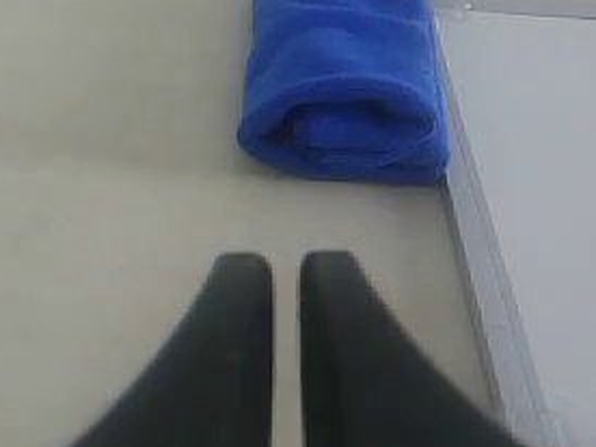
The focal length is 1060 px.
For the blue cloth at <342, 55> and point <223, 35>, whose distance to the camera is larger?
point <223, 35>
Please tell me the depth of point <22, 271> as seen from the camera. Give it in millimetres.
roughly 370 millimetres
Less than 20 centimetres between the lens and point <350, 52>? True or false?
false
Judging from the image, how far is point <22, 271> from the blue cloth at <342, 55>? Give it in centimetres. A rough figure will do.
roughly 14 centimetres
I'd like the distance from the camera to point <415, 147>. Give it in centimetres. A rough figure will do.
roughly 41 centimetres
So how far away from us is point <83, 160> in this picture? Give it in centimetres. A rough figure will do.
roughly 42 centimetres
